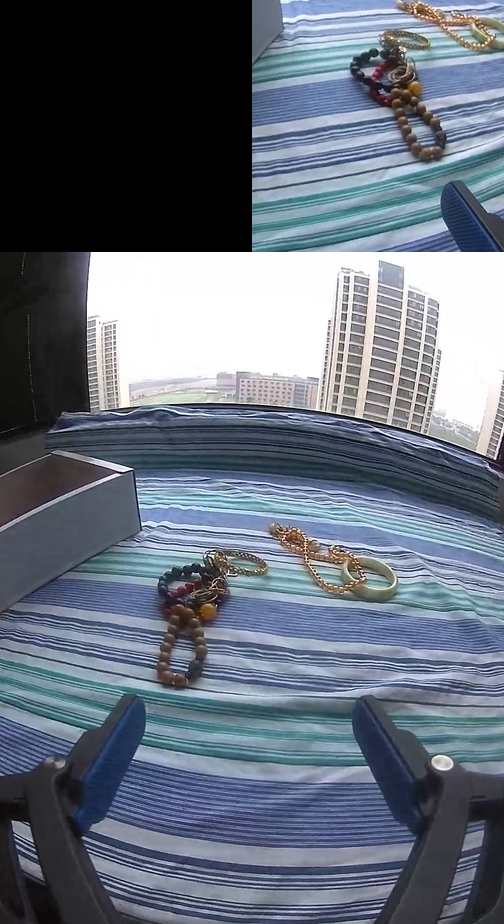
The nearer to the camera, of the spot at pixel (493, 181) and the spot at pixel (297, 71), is the spot at pixel (493, 181).
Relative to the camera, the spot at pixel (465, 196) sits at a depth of 10.5 centimetres.
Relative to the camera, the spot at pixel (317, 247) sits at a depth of 22.5 centimetres.
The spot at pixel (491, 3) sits 51.0 centimetres from the camera.
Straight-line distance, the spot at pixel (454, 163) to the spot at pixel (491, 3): 38.5 centimetres.
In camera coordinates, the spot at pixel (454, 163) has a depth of 28.7 centimetres.
